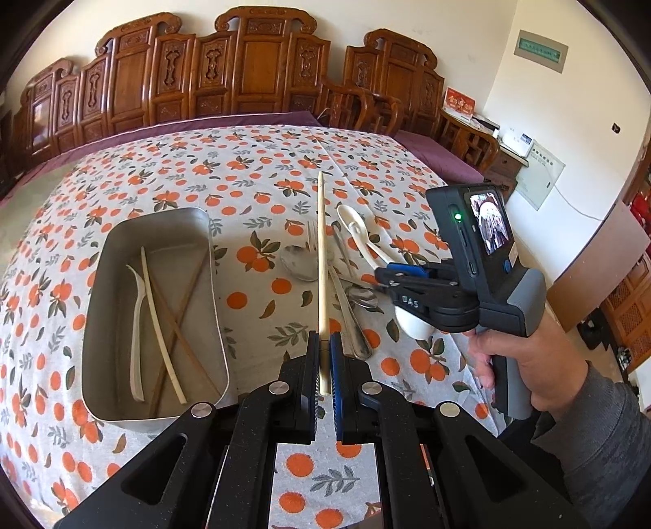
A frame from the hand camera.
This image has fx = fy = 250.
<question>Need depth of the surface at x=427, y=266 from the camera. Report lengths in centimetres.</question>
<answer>25.7 cm</answer>
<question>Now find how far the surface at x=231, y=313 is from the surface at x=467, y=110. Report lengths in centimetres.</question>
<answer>196.2 cm</answer>
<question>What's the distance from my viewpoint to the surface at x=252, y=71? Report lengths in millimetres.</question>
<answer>895 mm</answer>
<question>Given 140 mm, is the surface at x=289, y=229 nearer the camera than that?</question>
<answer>No</answer>
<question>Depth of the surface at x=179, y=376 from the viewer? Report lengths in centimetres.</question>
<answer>17.7 cm</answer>
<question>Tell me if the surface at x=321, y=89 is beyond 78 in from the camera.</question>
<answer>No</answer>
